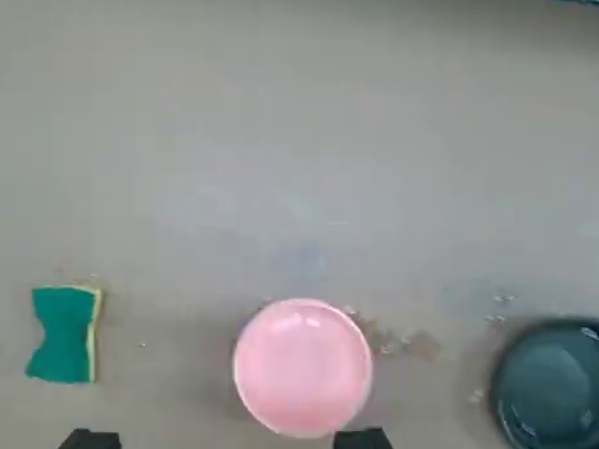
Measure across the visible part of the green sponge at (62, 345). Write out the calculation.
Real size ≈ 10.5 cm
Opposite edges: (60, 381), (66, 286)
Size in the image = sqrt((66 - 60)^2 + (381 - 286)^2) = 95 px
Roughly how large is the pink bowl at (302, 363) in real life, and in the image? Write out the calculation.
Real size ≈ 14.2 cm
Opposite edges: (252, 318), (352, 417)
Size in the image = sqrt((352 - 252)^2 + (417 - 318)^2) = 141 px
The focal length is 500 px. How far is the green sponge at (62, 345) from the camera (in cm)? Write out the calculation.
Depth = focal length * real size / size in the image = 500 * 10.5 / 95 = 55.3 cm
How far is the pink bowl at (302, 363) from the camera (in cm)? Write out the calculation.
Depth = focal length * real size / size in the image = 500 * 14.2 / 141 = 50.4 cm
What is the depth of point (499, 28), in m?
0.518
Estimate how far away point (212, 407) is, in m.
0.546
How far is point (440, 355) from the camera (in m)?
0.537
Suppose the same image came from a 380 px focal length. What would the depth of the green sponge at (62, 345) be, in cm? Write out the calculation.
Depth = focal length * real size / size in the image = 380 * 10.5 / 95 = 42.0 cm
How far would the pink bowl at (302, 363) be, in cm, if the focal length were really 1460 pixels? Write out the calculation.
Depth = focal length * real size / size in the image = 1460 * 14.2 / 141 = 147.0 cm
